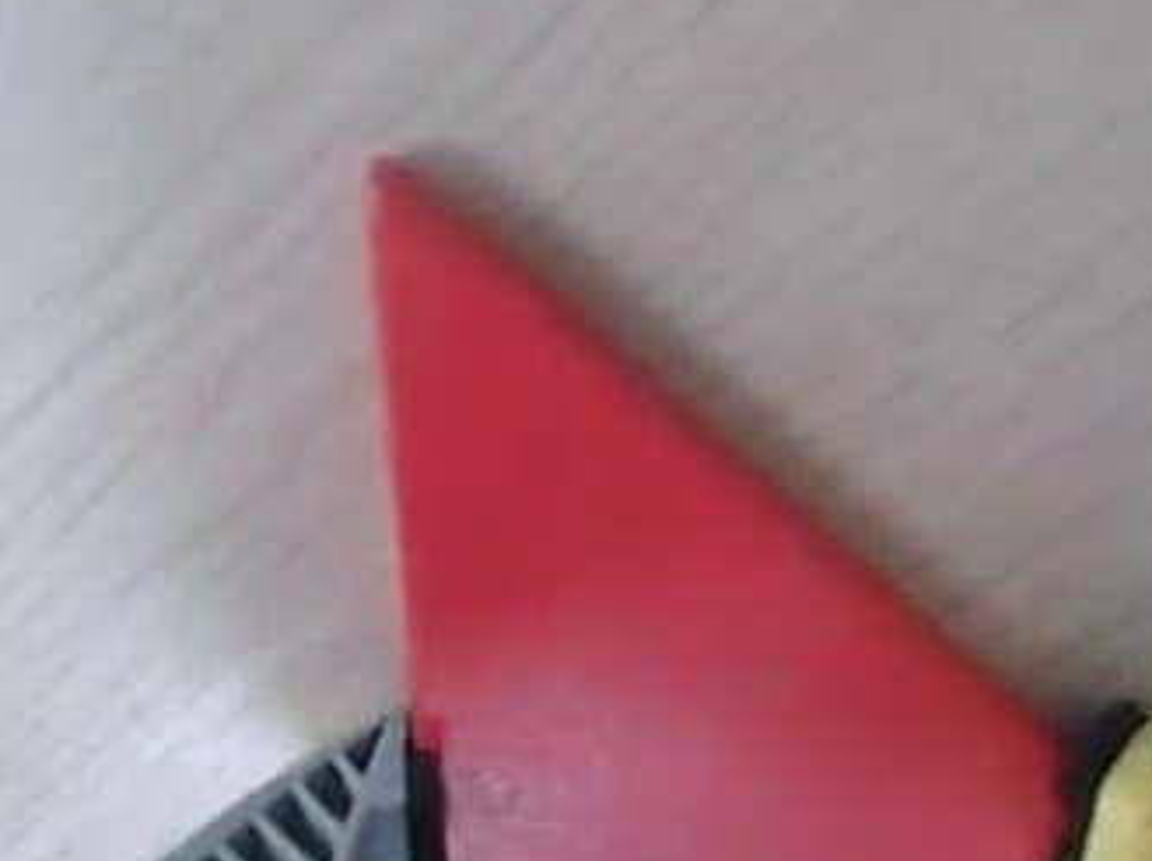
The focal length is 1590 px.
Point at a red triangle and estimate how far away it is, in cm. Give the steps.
Location: (737, 789)
Edges: (422, 731), (987, 673)
Size in pixels = sqrt((987 - 422)^2 + (731 - 673)^2) = 568 px
Actual size ≈ 4.1 cm
Distance from the camera = focal length * actual size / size in pixels = 1590 * 4.1 / 568 = 11.5 cm
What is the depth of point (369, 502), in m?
0.114
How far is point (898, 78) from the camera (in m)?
0.101
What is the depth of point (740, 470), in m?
0.110
